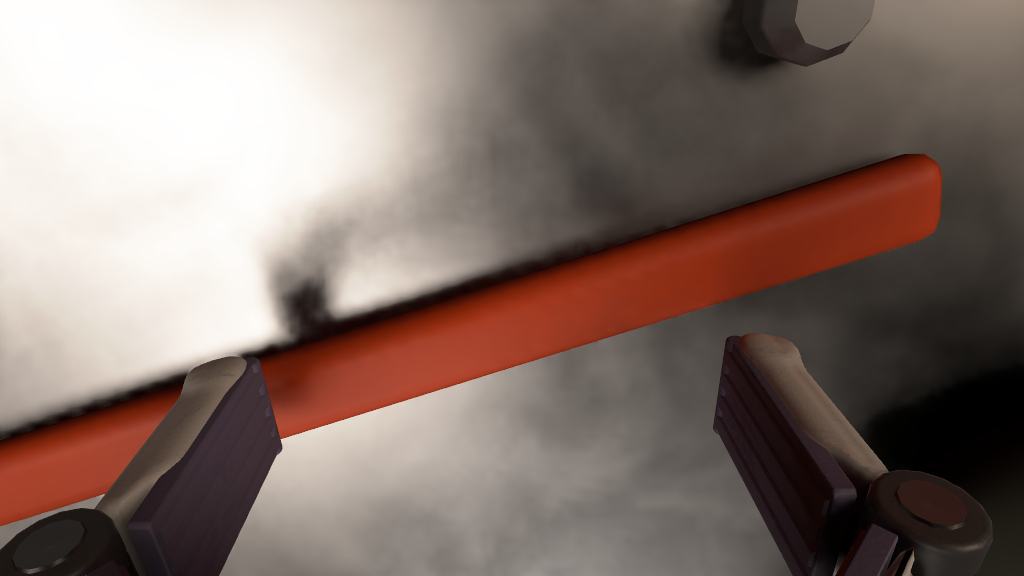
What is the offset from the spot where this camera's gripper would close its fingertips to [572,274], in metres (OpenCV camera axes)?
(0.017, -0.025, 0.007)

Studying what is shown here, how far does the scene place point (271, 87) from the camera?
0.125m

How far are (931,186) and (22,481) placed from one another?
0.223 m

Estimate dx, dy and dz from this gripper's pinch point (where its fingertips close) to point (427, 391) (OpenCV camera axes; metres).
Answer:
(-0.017, 0.003, 0.016)

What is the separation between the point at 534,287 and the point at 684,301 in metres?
0.036

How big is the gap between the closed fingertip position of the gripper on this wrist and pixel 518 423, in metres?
0.041

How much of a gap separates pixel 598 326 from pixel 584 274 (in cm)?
1.4

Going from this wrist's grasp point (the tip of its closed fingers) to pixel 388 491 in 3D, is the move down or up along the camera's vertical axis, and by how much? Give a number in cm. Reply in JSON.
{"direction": "down", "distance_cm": 3.7}

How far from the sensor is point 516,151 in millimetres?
137

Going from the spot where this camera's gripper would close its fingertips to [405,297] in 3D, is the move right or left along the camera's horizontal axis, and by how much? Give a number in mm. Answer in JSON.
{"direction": "left", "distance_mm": 22}

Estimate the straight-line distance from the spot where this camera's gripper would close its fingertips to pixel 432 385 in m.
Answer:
0.022

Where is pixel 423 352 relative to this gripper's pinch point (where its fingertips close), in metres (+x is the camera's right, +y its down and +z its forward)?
(-0.017, -0.007, 0.010)

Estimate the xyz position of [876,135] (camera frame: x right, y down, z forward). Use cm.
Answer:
(8.5, -3.6, 14.4)

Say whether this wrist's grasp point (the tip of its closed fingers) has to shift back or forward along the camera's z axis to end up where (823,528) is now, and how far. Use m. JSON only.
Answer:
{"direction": "back", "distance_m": 0.041}

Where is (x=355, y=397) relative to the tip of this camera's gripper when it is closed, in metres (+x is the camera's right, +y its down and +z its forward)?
(-0.034, 0.004, 0.013)

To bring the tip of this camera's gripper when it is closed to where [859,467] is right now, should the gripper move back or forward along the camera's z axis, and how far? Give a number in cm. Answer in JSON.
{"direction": "back", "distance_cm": 4.0}

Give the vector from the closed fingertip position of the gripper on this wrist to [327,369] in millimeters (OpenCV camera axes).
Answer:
(-39, -3, 9)

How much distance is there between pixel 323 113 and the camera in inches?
5.06

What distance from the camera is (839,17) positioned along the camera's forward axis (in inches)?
4.61

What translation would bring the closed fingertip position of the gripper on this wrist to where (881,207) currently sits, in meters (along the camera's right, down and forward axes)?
(0.087, -0.040, 0.005)
